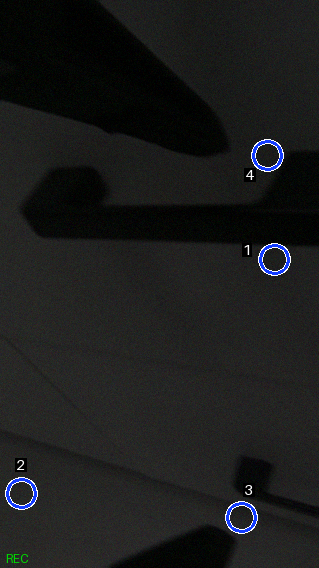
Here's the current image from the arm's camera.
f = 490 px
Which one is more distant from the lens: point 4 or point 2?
point 2

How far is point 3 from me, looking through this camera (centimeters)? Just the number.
46.9

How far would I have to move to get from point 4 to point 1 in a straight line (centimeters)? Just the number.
4.3

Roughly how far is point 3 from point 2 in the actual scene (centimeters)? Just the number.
27.9

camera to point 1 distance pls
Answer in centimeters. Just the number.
16.0

